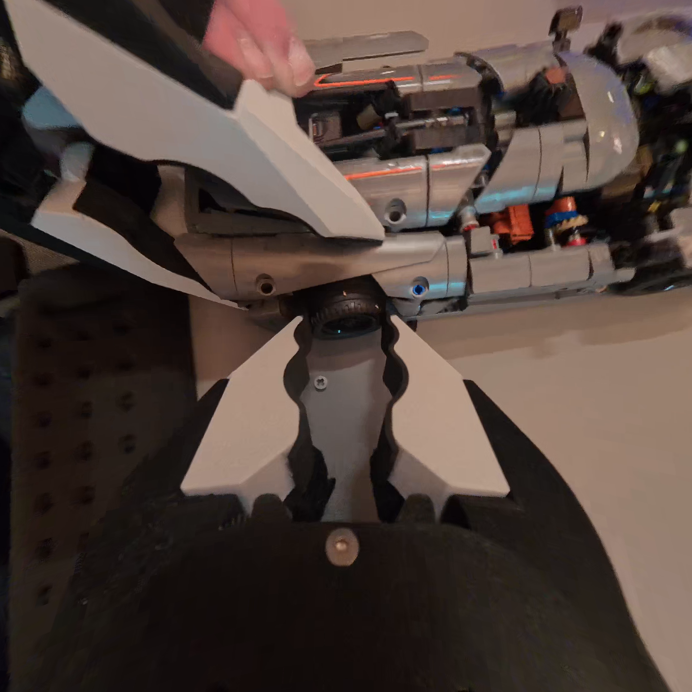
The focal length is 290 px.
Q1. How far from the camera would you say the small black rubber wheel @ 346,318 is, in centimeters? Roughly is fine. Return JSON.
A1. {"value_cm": 13}

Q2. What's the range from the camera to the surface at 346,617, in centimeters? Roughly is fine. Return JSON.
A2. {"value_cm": 4}

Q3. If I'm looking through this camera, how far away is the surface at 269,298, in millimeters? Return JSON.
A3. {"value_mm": 135}

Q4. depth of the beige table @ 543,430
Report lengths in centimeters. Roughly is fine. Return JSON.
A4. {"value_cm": 15}

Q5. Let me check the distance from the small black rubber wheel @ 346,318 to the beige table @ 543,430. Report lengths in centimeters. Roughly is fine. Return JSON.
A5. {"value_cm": 12}

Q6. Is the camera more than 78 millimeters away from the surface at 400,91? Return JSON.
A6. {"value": true}

